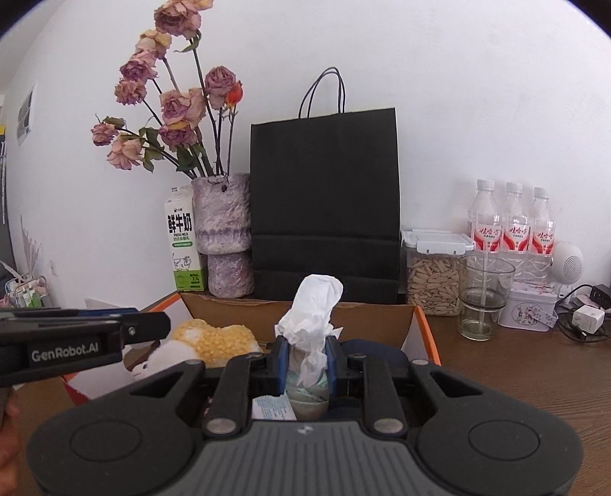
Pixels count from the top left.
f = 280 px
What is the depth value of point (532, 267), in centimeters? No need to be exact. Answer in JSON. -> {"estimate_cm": 39}
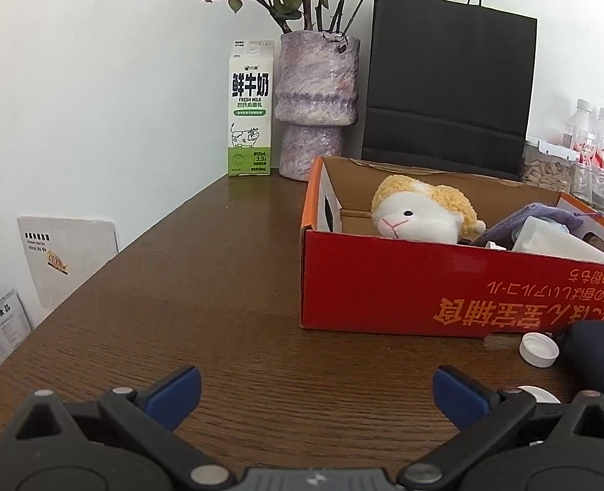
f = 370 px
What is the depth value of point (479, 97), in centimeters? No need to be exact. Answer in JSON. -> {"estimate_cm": 47}
